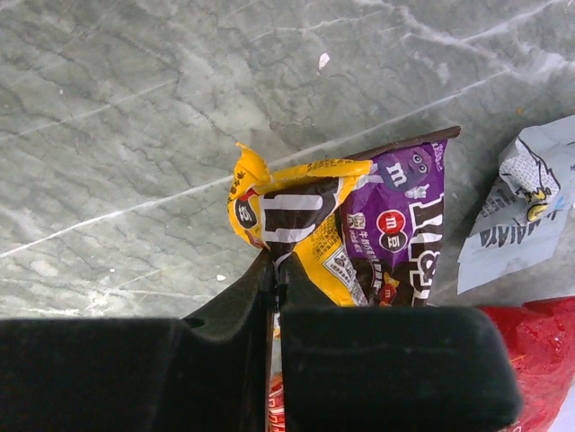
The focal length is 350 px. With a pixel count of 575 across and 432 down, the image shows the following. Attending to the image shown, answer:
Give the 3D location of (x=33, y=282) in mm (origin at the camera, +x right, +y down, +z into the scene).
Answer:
(-110, 29, 147)

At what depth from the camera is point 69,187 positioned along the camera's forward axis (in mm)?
132

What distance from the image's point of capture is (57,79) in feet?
0.373

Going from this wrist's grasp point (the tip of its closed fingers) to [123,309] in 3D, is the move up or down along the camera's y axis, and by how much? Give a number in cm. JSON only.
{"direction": "down", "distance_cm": 2.8}

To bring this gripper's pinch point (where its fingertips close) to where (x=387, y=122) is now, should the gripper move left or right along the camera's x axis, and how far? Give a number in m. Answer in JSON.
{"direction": "right", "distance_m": 0.044}

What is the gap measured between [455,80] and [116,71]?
135 mm

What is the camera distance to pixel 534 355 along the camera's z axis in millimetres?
210

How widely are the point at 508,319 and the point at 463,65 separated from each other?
0.533ft

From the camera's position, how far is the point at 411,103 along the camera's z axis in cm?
15.2

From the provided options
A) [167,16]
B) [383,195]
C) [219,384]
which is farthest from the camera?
[383,195]

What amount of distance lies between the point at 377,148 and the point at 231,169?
6.0 centimetres

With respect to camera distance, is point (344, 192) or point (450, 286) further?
point (450, 286)

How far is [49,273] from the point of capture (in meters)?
0.147

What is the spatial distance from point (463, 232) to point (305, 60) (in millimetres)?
135

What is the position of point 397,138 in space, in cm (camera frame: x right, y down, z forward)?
(4.6, -3.4, 15.9)

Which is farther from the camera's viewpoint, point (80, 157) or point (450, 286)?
point (450, 286)

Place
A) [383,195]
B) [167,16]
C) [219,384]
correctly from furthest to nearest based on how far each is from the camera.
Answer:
[383,195]
[167,16]
[219,384]

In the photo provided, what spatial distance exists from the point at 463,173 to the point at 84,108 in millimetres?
170

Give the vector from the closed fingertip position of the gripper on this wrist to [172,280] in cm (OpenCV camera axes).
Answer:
(-5.4, 1.5, 1.6)

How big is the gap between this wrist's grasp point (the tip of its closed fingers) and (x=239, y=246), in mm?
28

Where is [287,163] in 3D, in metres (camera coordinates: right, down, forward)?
(-0.003, -0.021, 0.151)

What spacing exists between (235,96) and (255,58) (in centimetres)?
1.5

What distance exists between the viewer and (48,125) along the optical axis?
12.0cm

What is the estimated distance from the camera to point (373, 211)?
0.145 m

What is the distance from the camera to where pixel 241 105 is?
0.438 ft

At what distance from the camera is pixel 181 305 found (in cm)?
17.4
